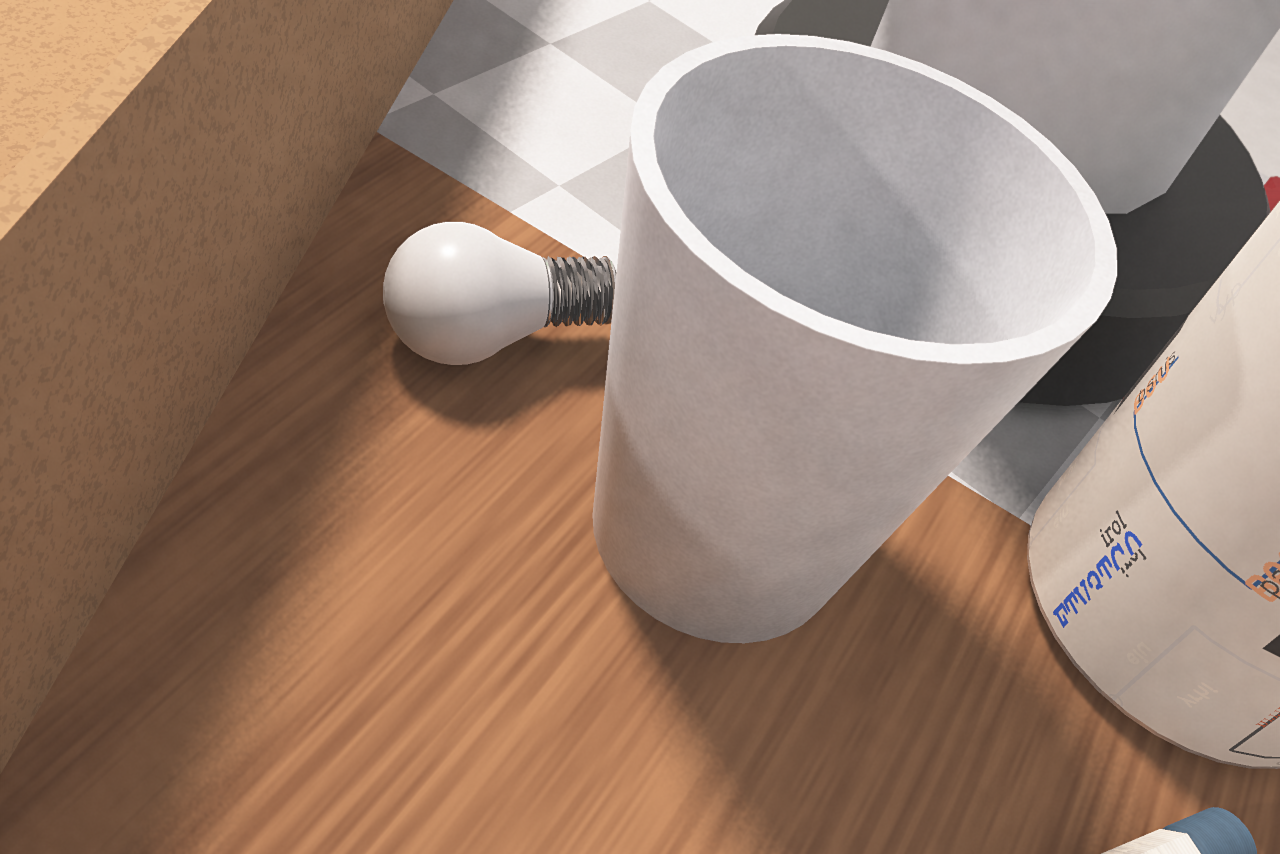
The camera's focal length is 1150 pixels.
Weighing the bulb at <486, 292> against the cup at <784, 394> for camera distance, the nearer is the cup.
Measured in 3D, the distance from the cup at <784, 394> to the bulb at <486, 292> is 8.4 centimeters.
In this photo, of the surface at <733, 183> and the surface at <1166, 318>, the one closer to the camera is the surface at <733, 183>.
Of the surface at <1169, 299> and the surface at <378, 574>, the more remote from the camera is the surface at <1169, 299>.
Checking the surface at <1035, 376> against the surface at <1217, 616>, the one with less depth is the surface at <1035, 376>.
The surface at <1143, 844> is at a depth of 18.1 centimeters.
